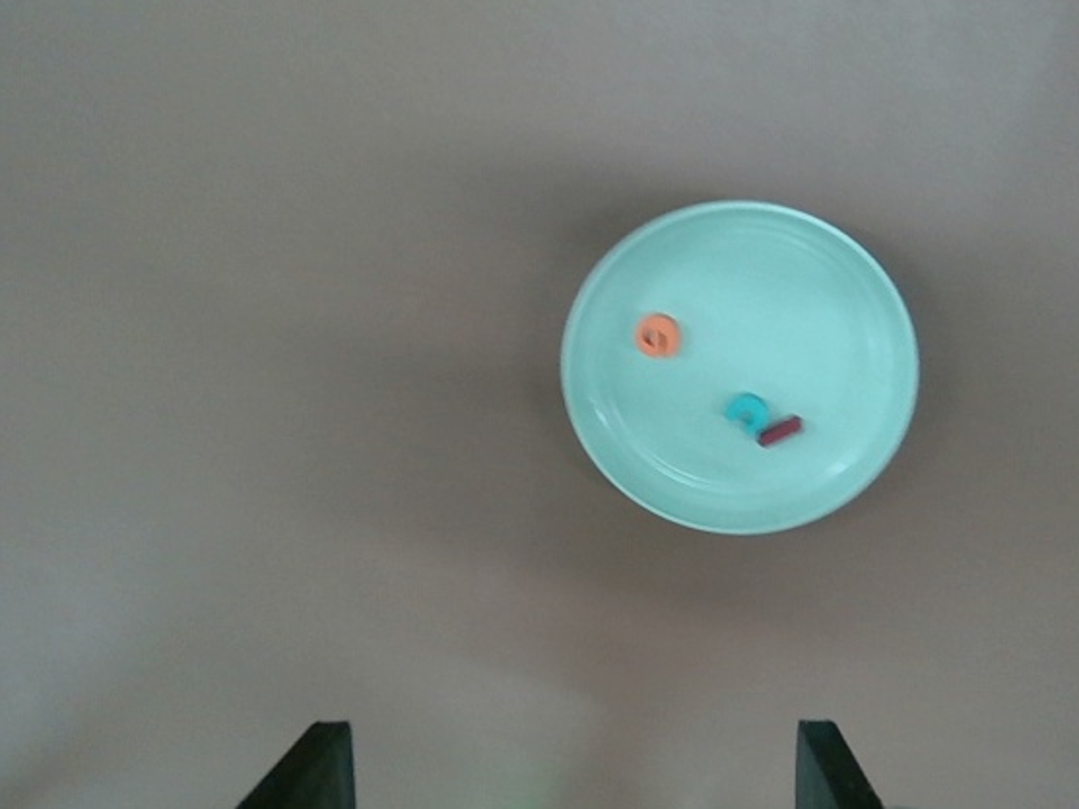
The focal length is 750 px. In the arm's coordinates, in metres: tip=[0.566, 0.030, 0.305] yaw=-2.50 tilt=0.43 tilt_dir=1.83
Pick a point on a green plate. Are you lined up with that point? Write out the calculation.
Green plate: pixel (788, 317)
Going straight down, the gripper lands at: (693, 314)
Offset right in the image ≈ 0.054 m
Offset up in the image ≈ 0.000 m
Image right, in the arm's axes = (cos(yaw), sin(yaw)) = (cos(-2.50), sin(-2.50)) = (-0.801, -0.598)
Image up, in the arm's axes = (-sin(yaw), cos(yaw)) = (0.598, -0.801)
Move = offset right × image right + offset up × image up = 0.054 × (-0.801, -0.598) + 0.000 × (0.598, -0.801) = (-0.043, -0.032) m
New position = tip + move = (0.566, 0.030) + (-0.043, -0.032) = (0.523, -0.002) m
Length of the move = √((-0.043)² + (-0.032)²) = 0.054 m
Lined up (within 0.02 m)? 0.054 ≥ 0.02, so no
